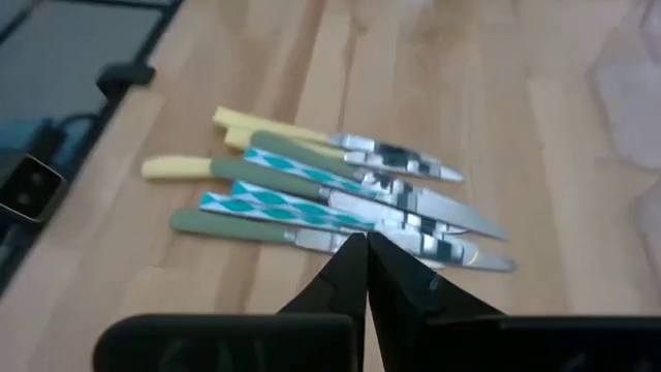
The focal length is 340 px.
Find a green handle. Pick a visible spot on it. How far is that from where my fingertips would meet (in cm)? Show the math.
Where the fingertips would meet: at (367, 244), depth ≈ 10.9 cm
Green handle: at (193, 221), depth ≈ 27.6 cm
Forward = object depth - fingertip depth = 27.6 - 10.9 = 16.7 cm
Right of the fingertips ≈ -12.7 cm
Down from the fingertips ≈ 1.0 cm
Distance = √(forward² + right² + down²) = √(16.7² + (-12.7)² + 1.0²) = 21.0 cm
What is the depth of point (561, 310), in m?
0.239
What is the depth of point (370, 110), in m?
0.339
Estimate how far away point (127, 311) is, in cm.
24.6
